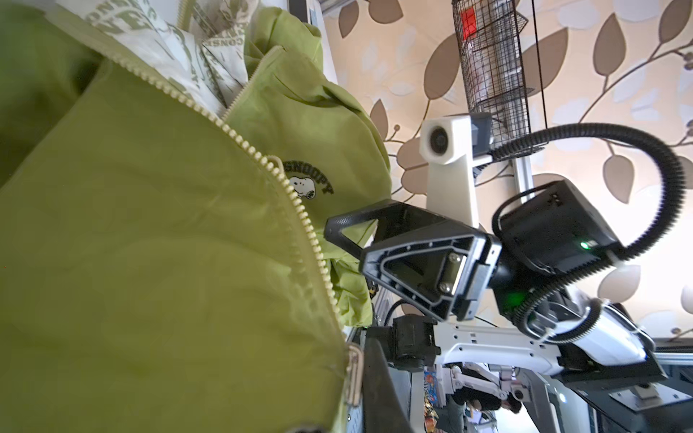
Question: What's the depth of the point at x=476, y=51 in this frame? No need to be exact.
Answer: 0.52 m

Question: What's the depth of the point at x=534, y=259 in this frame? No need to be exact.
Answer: 0.22 m

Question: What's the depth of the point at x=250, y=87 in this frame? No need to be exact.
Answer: 0.25 m

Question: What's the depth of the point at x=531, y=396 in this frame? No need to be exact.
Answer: 0.75 m

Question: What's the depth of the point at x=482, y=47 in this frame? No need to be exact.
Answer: 0.53 m

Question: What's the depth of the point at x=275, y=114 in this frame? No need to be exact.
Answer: 0.27 m

